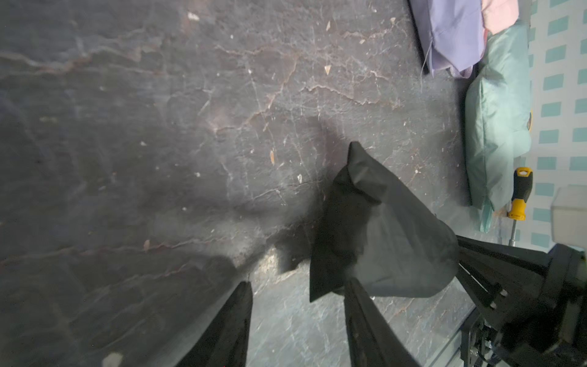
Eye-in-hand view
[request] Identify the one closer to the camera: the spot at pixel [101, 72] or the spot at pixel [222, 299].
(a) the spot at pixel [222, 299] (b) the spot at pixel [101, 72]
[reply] (b) the spot at pixel [101, 72]
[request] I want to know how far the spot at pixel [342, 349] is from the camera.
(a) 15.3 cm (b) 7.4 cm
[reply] (a) 15.3 cm
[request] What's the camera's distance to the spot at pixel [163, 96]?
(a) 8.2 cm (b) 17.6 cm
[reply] (a) 8.2 cm
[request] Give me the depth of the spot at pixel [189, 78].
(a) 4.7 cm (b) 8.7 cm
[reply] (b) 8.7 cm
